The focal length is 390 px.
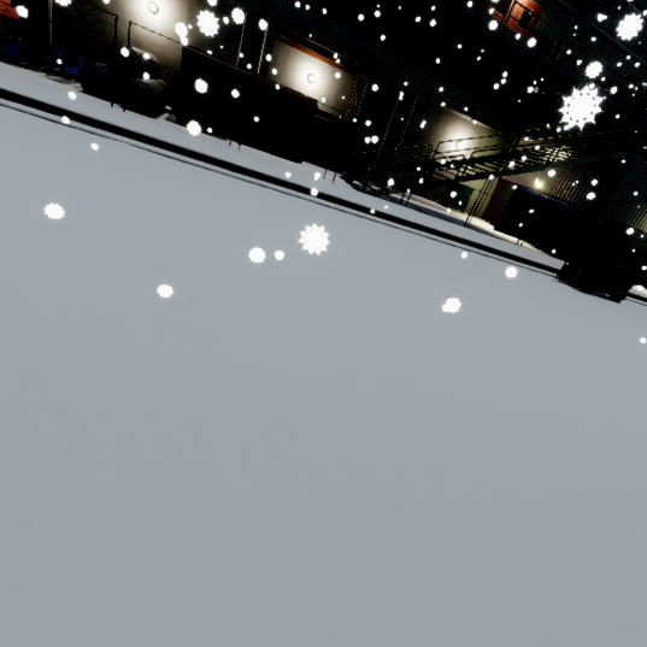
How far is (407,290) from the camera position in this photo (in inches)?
255

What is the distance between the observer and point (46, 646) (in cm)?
137

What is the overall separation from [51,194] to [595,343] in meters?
9.48

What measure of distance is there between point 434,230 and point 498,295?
4.57 meters

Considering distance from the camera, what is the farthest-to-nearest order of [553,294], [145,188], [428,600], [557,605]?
[553,294], [145,188], [557,605], [428,600]

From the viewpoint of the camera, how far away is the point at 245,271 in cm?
494

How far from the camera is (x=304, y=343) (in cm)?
382

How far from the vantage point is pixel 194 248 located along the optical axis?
5.08 m

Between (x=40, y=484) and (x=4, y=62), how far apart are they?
16825mm

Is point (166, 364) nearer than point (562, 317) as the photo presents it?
Yes

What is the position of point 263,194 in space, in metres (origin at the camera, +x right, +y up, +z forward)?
(-1.39, 3.02, 9.41)

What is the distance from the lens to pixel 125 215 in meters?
5.33

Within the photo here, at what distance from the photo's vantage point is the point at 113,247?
4.37 m

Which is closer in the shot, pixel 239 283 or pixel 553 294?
pixel 239 283

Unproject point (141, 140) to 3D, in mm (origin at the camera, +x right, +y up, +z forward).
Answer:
(-4204, 4240, 9543)

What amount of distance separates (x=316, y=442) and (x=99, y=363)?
1.58 m

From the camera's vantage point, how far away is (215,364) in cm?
310

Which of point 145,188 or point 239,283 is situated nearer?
point 239,283

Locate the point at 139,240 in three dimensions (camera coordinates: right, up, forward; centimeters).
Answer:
(-215, 96, 474)

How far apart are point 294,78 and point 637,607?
22166 mm

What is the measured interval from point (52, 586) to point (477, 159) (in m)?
20.5

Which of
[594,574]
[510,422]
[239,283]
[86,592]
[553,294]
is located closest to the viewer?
[86,592]

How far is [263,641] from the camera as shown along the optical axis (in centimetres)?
155
